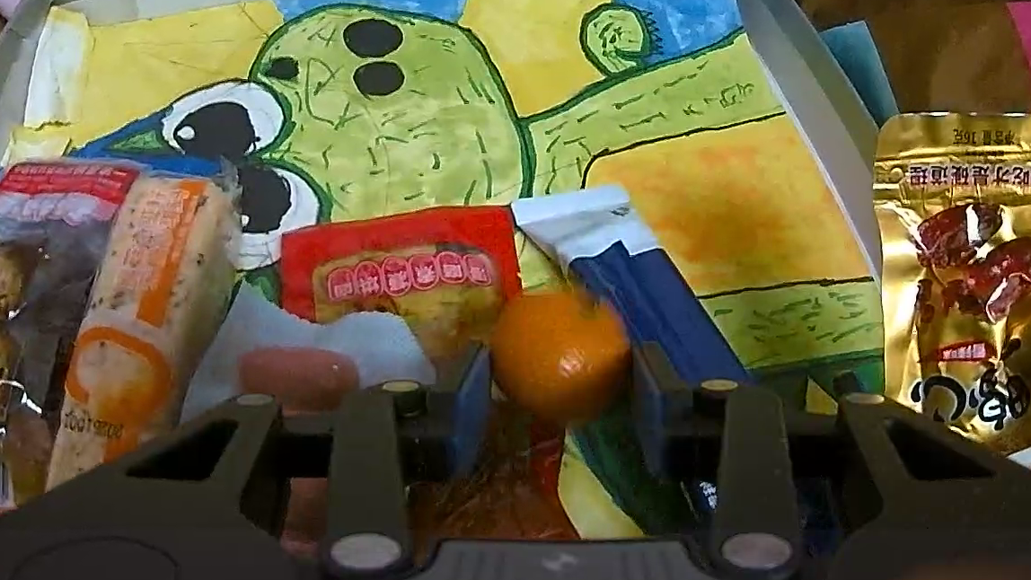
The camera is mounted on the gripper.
Does the small orange @ (562,351) span less than 1.9 in in width? -> yes
When the orange-and-white packet @ (136,293) is moved to the shallow grey tray @ (814,77), is the motion up or down in the image? -> up
Which side is the red packet @ (396,266) on compared to the small orange @ (562,351) in the image, right or left? -> left
I need the small orange @ (562,351) at the shallow grey tray @ (814,77). Do I move it left or right in the picture? -> right
Pretend the robot grabs the orange-and-white packet @ (136,293) and brings it to the red packet @ (396,266). Does the gripper carry it left or right in the frame? -> right
Quick one: is the blue-and-white packet @ (638,275) closer to the lens than the small orange @ (562,351), or farther? -> farther
In the wrist camera image, does the shallow grey tray @ (814,77) need to be moved right or left to be at the blue-and-white packet @ (638,275)? -> left
If the robot picked up the shallow grey tray @ (814,77), which way would it have to carry it in the image to reach the blue-and-white packet @ (638,275), down or up? -> down
